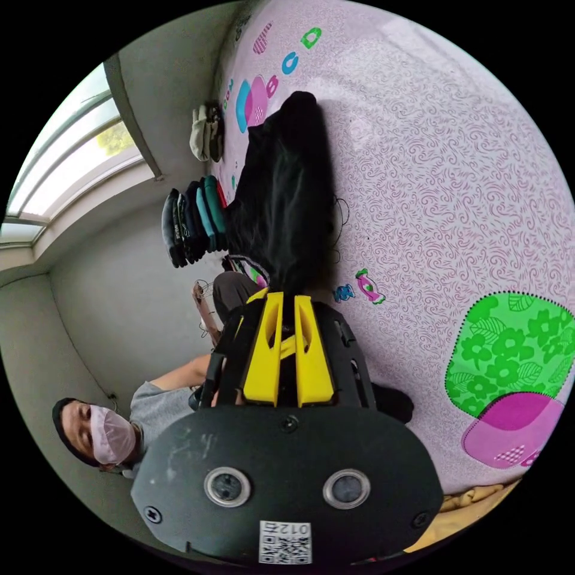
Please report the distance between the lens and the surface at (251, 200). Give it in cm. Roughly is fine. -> 34 centimeters.
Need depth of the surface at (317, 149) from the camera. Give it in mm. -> 142 millimeters.
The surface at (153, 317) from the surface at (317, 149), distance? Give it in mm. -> 2345 millimeters.
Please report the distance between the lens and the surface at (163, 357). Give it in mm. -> 1818 millimeters.
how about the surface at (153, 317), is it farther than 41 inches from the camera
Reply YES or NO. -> YES.
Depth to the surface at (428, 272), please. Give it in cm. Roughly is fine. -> 11 centimeters.
